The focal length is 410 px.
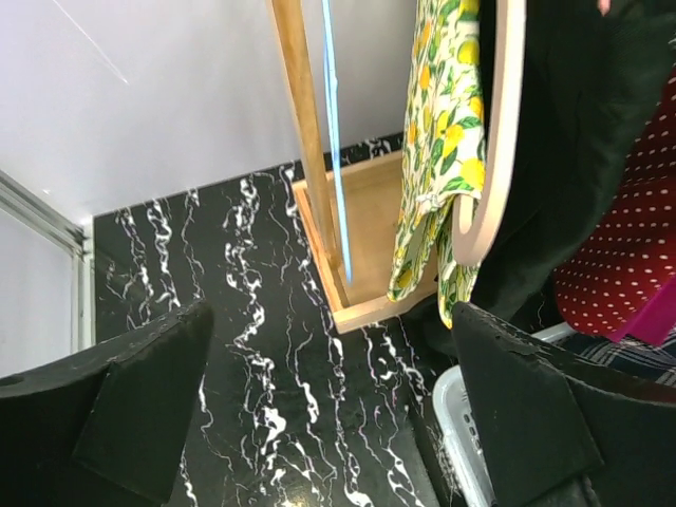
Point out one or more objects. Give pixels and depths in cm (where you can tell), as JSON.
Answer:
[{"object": "lemon-print garment", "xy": [435, 138], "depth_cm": 26.8}, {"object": "bare blue wire hanger", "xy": [335, 148]}]

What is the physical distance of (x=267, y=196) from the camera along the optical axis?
2.286 ft

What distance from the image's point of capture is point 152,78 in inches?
20.00

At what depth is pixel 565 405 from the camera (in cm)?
7.1

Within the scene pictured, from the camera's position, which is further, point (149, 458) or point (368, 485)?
point (368, 485)

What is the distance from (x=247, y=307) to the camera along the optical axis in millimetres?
612

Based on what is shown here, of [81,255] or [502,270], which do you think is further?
[81,255]

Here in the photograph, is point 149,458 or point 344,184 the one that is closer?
point 149,458

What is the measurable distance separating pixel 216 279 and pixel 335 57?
368 mm

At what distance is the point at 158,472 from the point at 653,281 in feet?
1.254

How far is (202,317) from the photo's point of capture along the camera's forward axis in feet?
0.436

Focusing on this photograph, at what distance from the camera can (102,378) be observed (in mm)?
75

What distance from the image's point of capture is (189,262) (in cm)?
65.3

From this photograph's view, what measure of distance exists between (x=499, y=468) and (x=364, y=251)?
0.540 m

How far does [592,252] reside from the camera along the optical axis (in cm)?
38.3

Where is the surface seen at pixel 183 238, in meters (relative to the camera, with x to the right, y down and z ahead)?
(-0.256, -0.032, 0.673)

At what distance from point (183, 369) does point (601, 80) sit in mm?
208

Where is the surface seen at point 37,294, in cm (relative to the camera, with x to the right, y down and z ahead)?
(-44.3, 5.4, 59.7)
